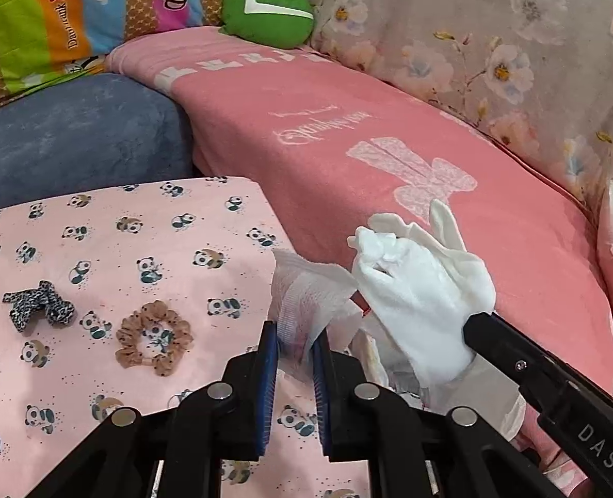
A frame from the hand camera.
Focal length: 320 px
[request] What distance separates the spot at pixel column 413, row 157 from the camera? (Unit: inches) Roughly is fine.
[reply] Close to 23 inches.
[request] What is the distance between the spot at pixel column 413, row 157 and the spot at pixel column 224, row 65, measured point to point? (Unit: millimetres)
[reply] Close to 520 millimetres.
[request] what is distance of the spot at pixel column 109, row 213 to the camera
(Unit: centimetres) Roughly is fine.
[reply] Its depth is about 36 centimetres.
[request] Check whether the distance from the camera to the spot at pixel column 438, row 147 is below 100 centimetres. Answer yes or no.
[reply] yes
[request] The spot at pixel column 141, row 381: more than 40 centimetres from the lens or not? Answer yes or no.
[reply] no
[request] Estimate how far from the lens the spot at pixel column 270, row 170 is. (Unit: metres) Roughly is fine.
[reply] Estimated at 0.53 metres.
